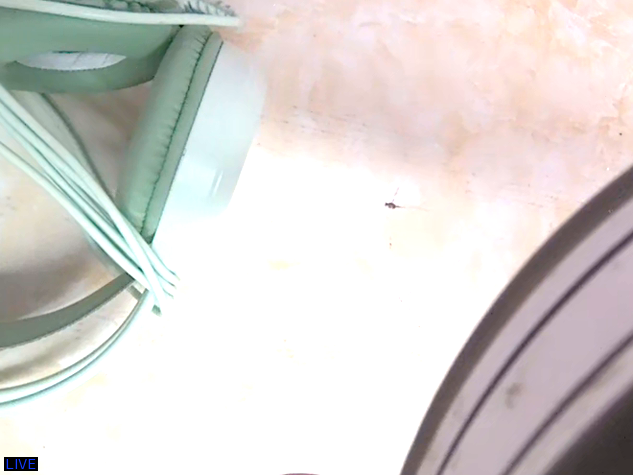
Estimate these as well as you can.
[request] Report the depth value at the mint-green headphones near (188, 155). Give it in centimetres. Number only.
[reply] 28.4
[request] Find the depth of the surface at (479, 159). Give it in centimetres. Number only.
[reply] 46.0
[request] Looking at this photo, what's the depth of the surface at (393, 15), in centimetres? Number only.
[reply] 44.5
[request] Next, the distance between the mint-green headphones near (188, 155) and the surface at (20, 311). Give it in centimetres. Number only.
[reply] 13.0
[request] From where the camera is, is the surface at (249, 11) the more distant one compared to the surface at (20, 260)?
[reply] Yes
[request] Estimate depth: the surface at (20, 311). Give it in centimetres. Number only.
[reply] 34.2
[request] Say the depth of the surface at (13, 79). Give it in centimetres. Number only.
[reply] 30.3
